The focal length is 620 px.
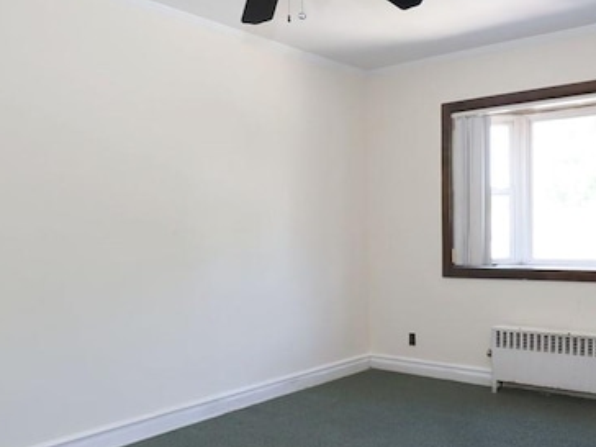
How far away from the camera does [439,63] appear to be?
4.85 m

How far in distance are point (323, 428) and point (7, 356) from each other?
5.69ft

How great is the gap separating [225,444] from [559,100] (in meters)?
3.18

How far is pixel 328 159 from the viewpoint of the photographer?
4.95 m

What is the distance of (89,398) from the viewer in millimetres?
3441

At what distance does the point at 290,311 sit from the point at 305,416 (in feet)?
2.92

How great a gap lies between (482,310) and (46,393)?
2.99m

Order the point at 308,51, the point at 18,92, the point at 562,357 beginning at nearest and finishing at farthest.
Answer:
the point at 18,92 < the point at 562,357 < the point at 308,51

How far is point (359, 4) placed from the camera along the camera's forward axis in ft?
12.1

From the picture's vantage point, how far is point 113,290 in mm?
3577

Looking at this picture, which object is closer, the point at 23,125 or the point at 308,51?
the point at 23,125

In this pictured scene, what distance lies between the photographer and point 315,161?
4.83 metres

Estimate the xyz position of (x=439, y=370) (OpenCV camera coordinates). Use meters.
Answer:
(1.13, 1.18, 4.79)

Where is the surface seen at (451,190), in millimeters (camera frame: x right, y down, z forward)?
(1215, -258, 4794)

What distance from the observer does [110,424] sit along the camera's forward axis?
3.51 metres

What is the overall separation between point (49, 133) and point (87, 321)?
100 cm

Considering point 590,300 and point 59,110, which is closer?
point 59,110

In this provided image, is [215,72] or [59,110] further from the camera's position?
[215,72]

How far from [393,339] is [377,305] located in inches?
12.8

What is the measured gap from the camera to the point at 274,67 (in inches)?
178

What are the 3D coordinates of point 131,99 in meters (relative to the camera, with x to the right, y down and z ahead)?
(-0.93, -0.70, 3.70)

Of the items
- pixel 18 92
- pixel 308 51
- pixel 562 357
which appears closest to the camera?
pixel 18 92

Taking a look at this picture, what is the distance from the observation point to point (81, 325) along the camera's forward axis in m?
3.43
